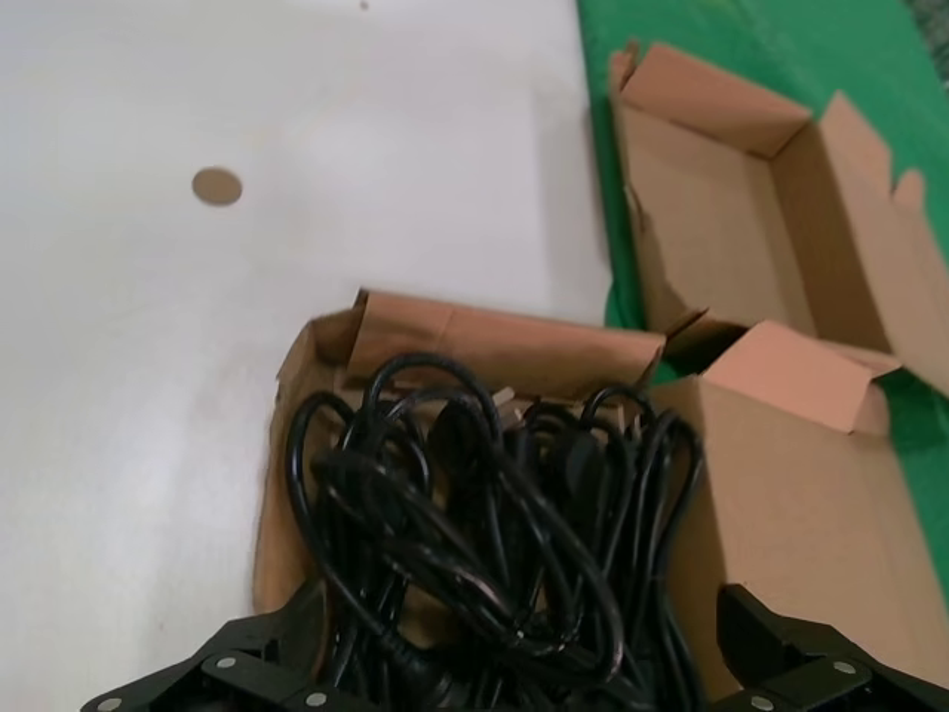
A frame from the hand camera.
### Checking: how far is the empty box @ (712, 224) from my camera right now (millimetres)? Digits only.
471

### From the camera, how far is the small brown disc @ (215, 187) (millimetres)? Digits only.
323

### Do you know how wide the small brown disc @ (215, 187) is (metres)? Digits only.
0.026

